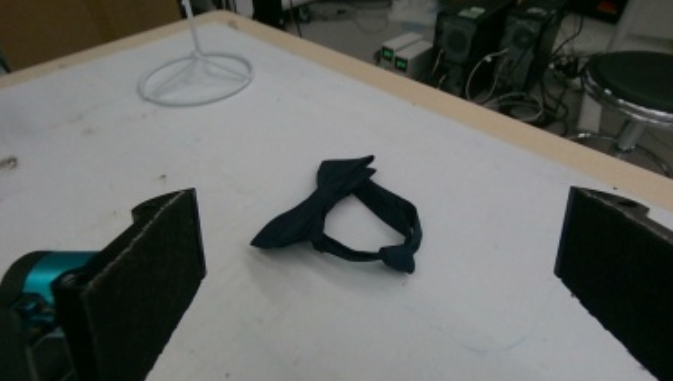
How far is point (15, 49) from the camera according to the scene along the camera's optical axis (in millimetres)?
1540

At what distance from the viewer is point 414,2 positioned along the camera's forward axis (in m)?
2.503

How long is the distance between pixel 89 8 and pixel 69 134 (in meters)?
1.617

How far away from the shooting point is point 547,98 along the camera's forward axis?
166.7cm

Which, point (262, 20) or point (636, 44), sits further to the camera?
point (636, 44)

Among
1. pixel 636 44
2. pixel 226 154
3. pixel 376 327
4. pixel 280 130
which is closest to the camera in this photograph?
pixel 376 327

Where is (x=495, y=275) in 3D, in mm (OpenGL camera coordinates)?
(106, -57, -261)

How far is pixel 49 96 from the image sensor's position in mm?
459

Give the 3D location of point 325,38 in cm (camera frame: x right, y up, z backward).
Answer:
(-6.2, 87.2, -225.0)

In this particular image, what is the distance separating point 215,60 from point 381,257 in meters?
0.386

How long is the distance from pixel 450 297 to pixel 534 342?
5.3 cm

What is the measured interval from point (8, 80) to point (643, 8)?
1785 millimetres

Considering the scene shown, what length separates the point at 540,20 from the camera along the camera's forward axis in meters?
1.463

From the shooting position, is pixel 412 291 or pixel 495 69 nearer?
pixel 412 291

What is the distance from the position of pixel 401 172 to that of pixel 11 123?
41.4 cm

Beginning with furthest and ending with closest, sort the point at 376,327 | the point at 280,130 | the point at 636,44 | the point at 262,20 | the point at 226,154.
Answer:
1. the point at 636,44
2. the point at 262,20
3. the point at 280,130
4. the point at 226,154
5. the point at 376,327

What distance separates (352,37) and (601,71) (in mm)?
1546

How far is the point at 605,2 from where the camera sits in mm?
2201

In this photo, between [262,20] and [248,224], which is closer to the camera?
[248,224]

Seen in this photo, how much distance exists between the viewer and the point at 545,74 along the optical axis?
5.920 feet

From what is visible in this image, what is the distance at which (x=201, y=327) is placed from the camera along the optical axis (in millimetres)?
239

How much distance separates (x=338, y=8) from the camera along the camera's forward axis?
2610mm

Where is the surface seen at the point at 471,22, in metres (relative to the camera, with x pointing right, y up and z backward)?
(0.490, 0.608, -1.410)
